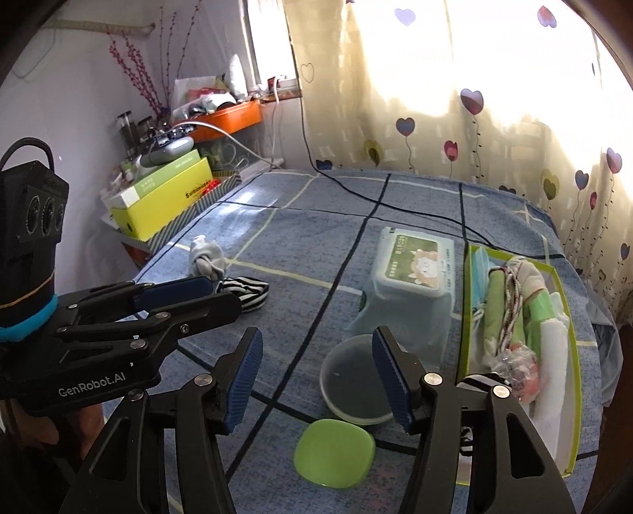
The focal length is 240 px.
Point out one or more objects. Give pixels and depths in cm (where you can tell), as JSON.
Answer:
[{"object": "shallow clear dish", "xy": [347, 379]}, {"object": "green-rimmed tray", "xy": [569, 316]}, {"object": "green lid", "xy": [334, 452], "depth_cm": 12.2}]

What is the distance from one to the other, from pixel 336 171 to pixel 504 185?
0.418 m

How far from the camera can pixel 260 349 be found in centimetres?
11.1

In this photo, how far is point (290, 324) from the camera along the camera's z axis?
0.885 ft

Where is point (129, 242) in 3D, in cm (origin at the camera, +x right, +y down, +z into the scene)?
(-46.3, -6.5, 47.3)

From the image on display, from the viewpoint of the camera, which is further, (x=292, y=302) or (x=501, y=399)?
(x=292, y=302)

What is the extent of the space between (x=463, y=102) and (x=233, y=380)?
63.6 centimetres

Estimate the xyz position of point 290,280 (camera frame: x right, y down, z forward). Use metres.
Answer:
(-0.033, 0.015, 0.319)

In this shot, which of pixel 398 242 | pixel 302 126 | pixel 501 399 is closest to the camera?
pixel 501 399

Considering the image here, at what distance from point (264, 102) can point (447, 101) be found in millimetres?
532

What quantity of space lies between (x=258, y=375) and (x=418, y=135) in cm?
55.2

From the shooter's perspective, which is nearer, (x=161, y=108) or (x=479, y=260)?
(x=479, y=260)

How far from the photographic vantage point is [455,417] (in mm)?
55

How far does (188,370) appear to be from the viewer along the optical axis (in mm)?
236

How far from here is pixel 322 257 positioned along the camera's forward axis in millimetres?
344

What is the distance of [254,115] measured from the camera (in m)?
0.628

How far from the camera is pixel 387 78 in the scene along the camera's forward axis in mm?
392

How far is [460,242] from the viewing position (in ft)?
1.068
